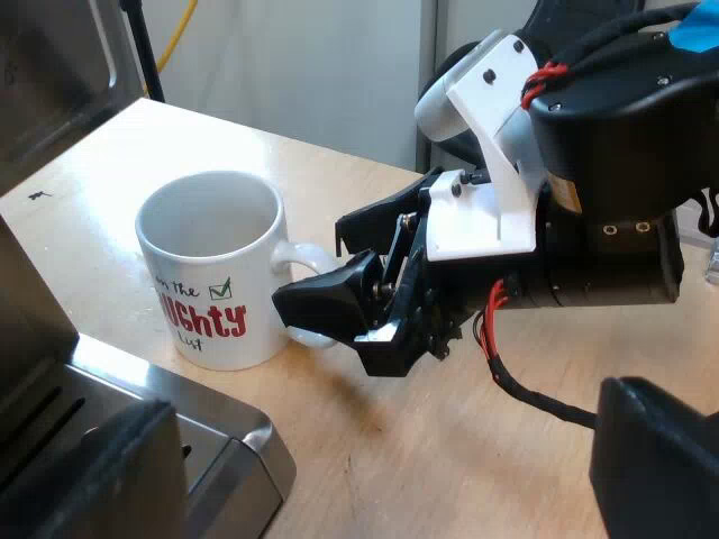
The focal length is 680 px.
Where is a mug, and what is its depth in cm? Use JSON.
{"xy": [214, 270], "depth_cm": 35.2}
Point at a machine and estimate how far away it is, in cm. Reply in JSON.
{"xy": [231, 455], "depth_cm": 30.8}
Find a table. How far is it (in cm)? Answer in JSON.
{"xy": [371, 170], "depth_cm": 56.2}
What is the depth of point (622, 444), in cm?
10.9
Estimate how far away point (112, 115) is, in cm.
19.4
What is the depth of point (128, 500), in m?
0.094
